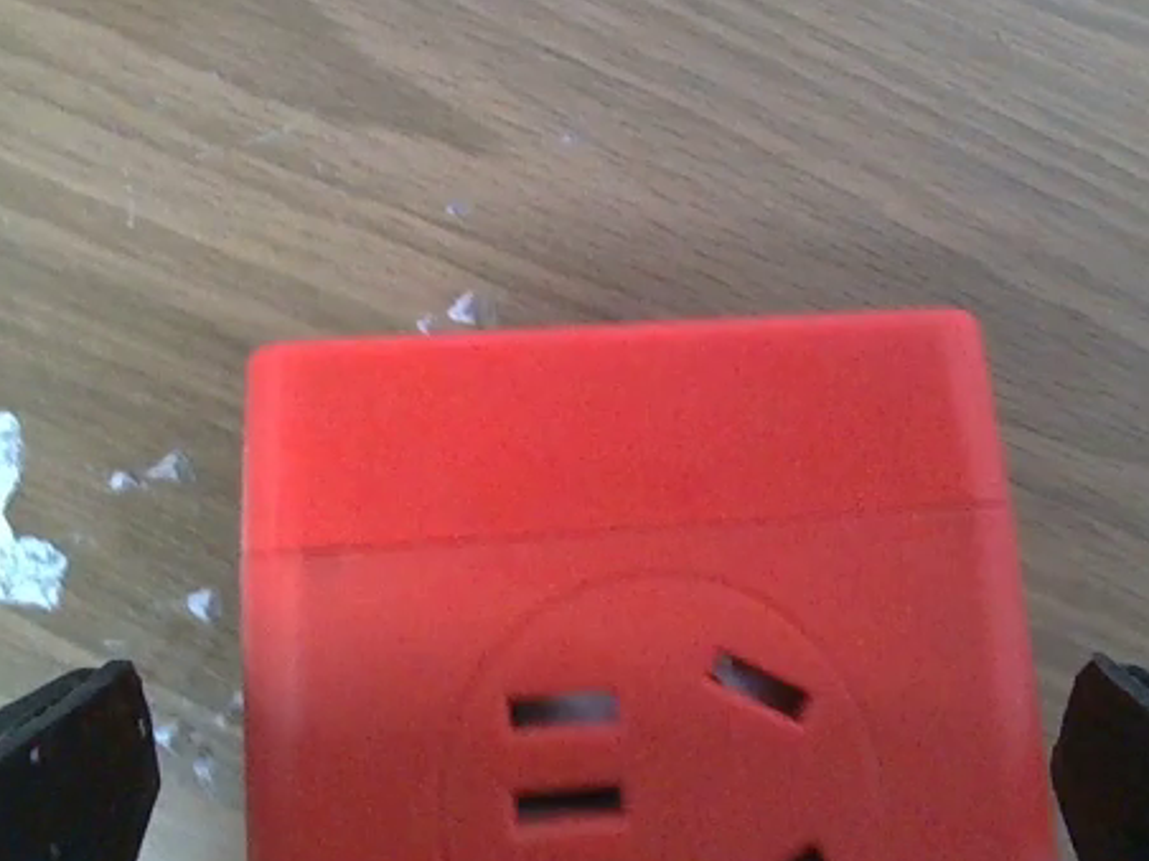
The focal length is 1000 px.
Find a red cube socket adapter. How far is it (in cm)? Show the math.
Pixel: (641, 679)
Opposite edges: (247, 669), (1028, 650)
Size in the image = sqrt((1028 - 247)**2 + (669 - 650)**2) = 781 px
Physical size ~ 5.9 cm
Depth = focal length * physical size / size in the image = 1000 * 5.9 / 781 = 7.6 cm
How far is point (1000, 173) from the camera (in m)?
0.145
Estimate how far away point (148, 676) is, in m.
0.123
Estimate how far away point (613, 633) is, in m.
0.074
